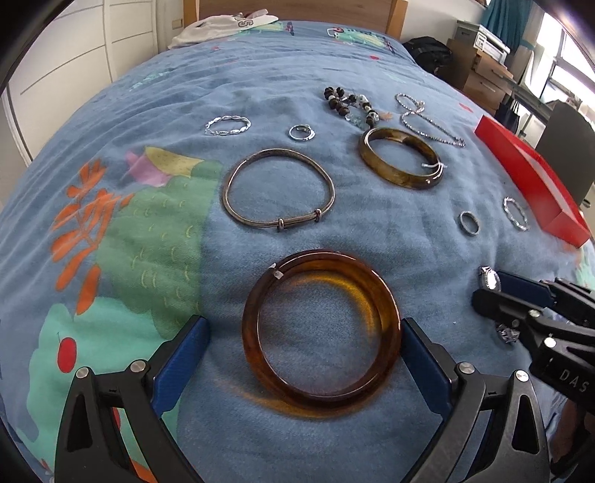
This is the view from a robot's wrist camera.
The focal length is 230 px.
I'm wondering how far the point at 381,343 is from the blue bed near 372,238.
1. 27 mm 2. 122 mm 3. 58 mm 4. 13 mm
Answer: 3
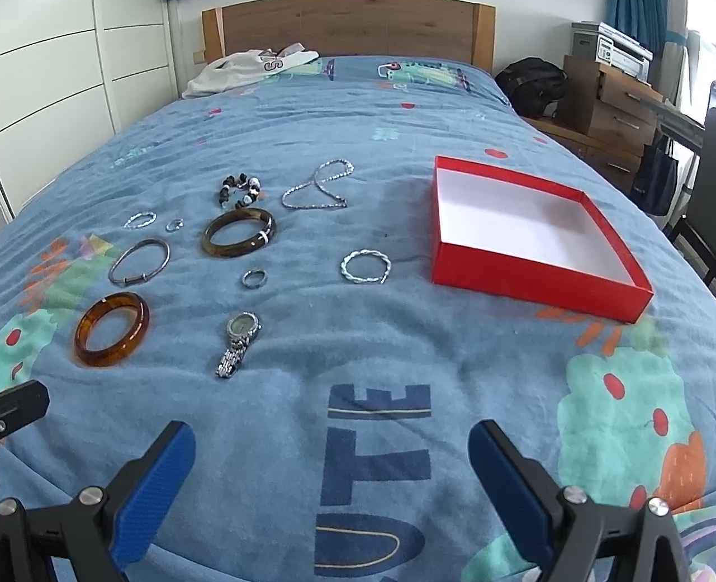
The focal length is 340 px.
I'm wondering how far the bed near 336,133 is from the blue printed blanket near 392,373.
1. 503 mm 2. 775 mm 3. 1195 mm 4. 1842 mm
Answer: 1
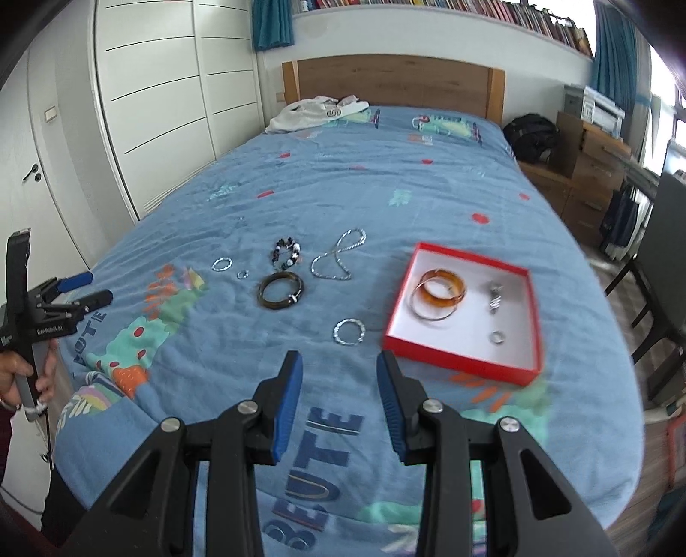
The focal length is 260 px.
I'm wondering how far the point at 422,138 is from the bed near 428,193.
1. 305 mm 2. 632 mm
Answer: 2
